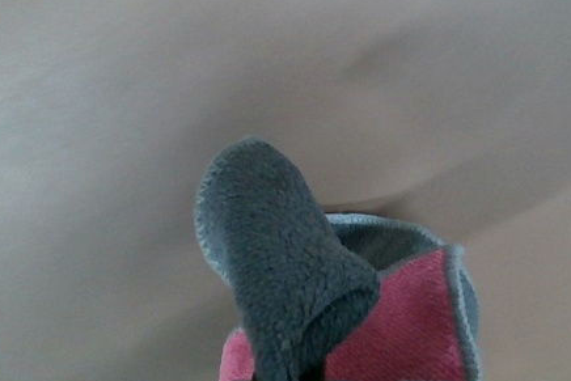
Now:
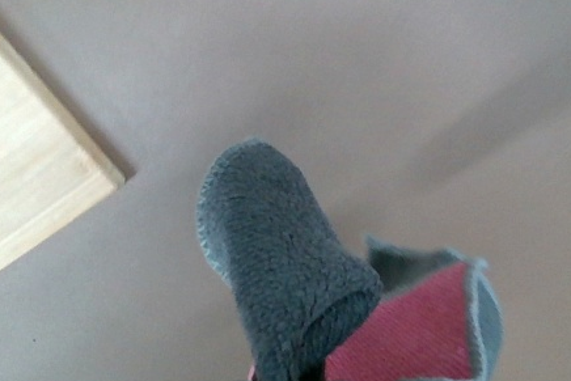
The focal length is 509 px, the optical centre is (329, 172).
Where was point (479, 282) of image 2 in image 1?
moved
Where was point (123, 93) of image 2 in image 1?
out of view
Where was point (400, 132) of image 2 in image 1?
[137, 280]
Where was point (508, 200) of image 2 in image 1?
hidden
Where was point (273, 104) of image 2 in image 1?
out of view
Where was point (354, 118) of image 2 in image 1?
[76, 259]
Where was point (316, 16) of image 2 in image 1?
[10, 136]
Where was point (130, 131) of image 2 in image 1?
out of view
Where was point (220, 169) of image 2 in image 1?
moved
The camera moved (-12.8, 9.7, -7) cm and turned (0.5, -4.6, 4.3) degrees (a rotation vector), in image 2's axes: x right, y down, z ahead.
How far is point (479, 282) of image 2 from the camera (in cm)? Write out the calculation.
In image 1: it moved, so can't triangulate
Depth ~ 17.8 cm
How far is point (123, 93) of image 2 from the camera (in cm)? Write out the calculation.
In image 1: out of view, so can't triangulate
Depth ~ 35.6 cm
